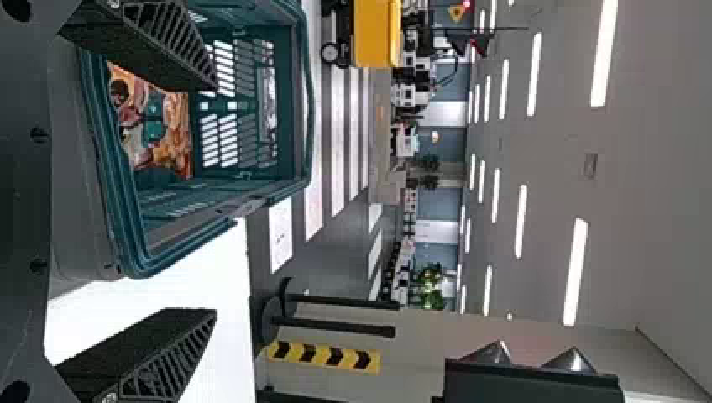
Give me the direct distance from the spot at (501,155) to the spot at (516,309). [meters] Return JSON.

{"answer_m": 3.45}

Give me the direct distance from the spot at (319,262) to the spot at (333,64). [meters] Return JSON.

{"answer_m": 1.98}

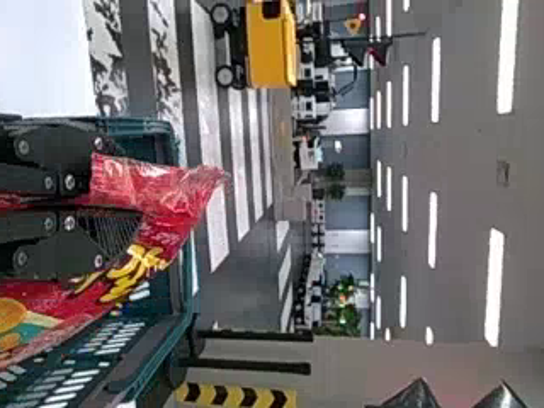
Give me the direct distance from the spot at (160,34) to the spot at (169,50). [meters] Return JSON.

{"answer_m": 0.14}

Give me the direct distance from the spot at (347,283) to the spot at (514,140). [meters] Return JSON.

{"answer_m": 7.70}

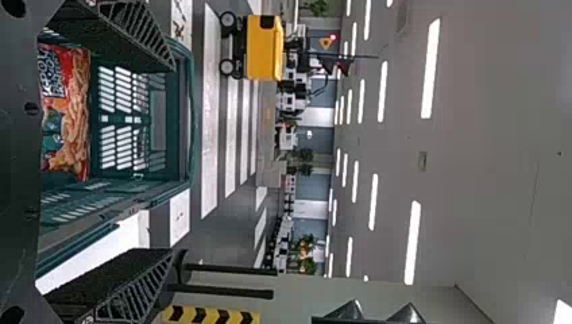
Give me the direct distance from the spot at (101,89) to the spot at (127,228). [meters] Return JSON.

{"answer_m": 0.26}

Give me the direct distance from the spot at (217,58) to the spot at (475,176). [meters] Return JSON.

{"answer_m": 2.98}

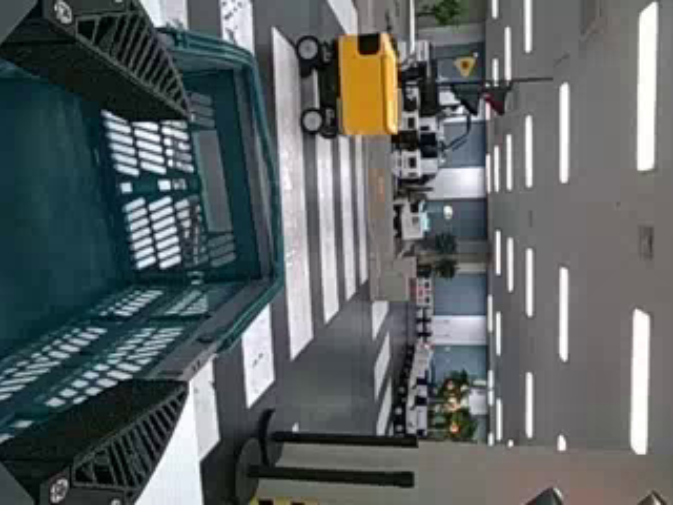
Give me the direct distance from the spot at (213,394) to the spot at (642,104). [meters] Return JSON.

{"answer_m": 3.75}

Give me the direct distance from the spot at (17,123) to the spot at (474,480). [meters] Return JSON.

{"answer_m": 2.76}

